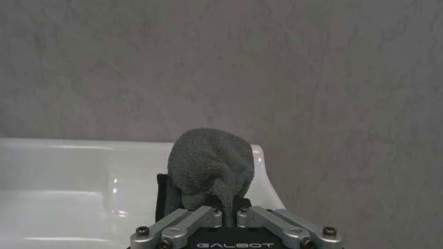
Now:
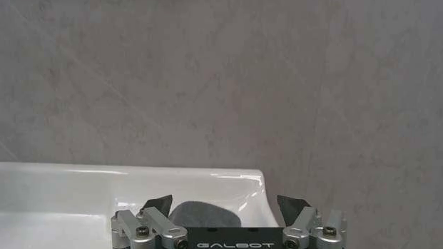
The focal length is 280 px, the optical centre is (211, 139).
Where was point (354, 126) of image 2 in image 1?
[354, 101]
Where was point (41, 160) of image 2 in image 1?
[29, 135]
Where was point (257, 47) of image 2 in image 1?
[260, 16]
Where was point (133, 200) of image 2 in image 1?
[129, 177]
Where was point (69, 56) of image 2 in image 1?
[56, 22]
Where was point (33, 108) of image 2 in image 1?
[18, 78]
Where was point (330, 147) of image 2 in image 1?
[329, 122]
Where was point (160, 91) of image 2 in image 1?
[156, 62]
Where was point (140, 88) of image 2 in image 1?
[135, 59]
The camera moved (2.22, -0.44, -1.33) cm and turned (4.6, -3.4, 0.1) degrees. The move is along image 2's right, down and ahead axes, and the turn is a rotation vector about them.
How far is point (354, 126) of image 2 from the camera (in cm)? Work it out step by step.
In image 1: (354, 101)
Lens distortion: small
Corrected for the turn = (354, 101) rotated by (-4.6, 3.4, -0.1) degrees = (374, 123)
Disparity in x = 374 - 354 = 20 px
Pixels from centre = 374 - 211 = 163 px
Depth = (focal length · move right - pixels from centre · move ahead) / disparity = (280 · 2.22 - 163 · (-1.33)) / 20 = (621.6 - (-216.79)) / 20 = 838.39 / 20 = 41.9 cm
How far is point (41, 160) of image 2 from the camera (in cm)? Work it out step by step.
In image 1: (29, 135)
Lens distortion: small
Corrected for the turn = (29, 135) rotated by (-4.6, 3.4, -0.1) degrees = (51, 158)
Disparity in x = 51 - 41 = 10 px
Pixels from centre = 51 - 211 = -160 px
Depth = (focal length · move right - pixels from centre · move ahead) / disparity = (280 · 2.22 - (-160) · (-1.33)) / 10 = (621.6 - 212.8) / 10 = 408.8 / 10 = 40.9 cm
